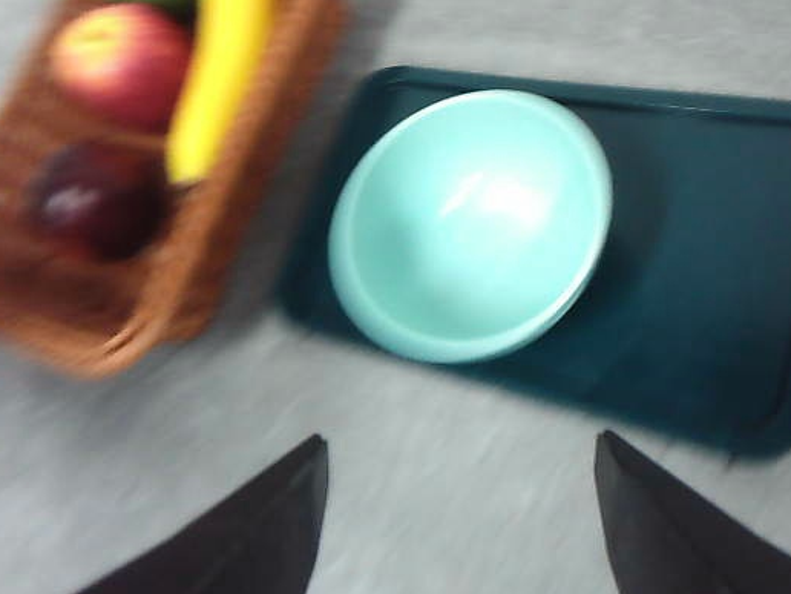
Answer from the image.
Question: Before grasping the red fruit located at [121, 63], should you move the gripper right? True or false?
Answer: False.

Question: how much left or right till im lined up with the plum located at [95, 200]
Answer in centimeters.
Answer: Left 19.6 cm.

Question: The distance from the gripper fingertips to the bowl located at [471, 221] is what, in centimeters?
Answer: 23.7 cm.

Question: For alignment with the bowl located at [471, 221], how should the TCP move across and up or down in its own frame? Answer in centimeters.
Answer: Right 0.6 cm; down 2.3 cm.

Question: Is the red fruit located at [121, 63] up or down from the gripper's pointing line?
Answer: Up.

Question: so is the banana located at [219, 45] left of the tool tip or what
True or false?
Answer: True.

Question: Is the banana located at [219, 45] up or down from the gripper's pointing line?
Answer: Up.

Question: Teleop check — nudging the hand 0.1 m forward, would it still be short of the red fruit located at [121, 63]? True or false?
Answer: True.

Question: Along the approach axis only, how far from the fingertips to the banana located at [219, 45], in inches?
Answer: 11.8 in.

